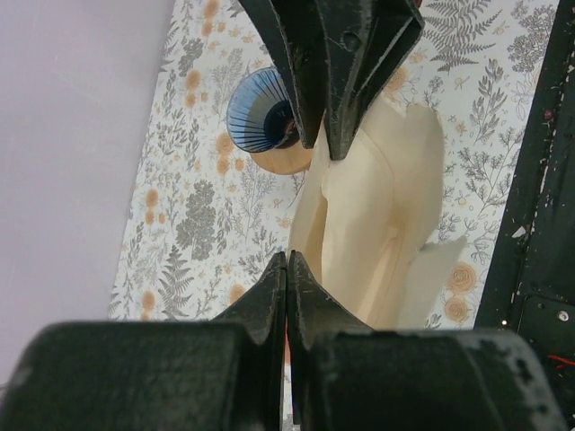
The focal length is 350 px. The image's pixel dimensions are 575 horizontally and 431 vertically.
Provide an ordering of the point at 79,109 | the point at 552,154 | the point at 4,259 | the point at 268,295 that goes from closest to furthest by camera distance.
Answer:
1. the point at 268,295
2. the point at 552,154
3. the point at 4,259
4. the point at 79,109

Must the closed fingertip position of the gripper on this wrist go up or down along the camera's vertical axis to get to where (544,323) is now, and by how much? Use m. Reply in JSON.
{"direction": "down", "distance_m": 0.099}

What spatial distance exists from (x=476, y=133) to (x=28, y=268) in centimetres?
77.1

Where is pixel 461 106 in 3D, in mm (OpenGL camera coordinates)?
(220, 144, -457)

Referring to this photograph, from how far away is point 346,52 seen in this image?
0.142 m

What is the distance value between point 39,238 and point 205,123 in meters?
0.375

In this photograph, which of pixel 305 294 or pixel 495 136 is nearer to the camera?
pixel 305 294

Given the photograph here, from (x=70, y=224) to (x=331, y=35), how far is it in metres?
0.718

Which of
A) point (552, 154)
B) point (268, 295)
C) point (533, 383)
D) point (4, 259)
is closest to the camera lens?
point (533, 383)

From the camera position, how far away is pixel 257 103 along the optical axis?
0.420 meters

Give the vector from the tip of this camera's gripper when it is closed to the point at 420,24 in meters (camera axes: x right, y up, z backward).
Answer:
(0.063, 0.112, -0.018)

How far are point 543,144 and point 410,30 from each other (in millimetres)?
337

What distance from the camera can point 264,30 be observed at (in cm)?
15.3

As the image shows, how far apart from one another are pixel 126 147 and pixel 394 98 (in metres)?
0.565

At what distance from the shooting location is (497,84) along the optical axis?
0.437 metres

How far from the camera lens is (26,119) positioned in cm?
59.2

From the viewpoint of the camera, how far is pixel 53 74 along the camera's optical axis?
612 mm

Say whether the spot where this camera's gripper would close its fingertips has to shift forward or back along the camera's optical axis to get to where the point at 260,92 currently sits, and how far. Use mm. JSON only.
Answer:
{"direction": "forward", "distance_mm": 259}

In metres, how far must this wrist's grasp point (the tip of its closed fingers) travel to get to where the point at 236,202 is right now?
0.495

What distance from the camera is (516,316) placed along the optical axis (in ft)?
1.339

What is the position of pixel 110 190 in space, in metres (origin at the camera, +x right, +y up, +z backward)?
(-0.388, 0.055, -0.742)

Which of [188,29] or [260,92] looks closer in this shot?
[260,92]

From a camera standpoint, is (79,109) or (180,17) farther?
(180,17)

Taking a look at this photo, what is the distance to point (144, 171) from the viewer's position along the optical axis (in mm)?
770

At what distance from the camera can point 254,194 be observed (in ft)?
2.013

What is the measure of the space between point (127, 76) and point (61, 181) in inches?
9.90

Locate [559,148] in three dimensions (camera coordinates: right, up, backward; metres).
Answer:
(0.305, 0.078, -0.399)
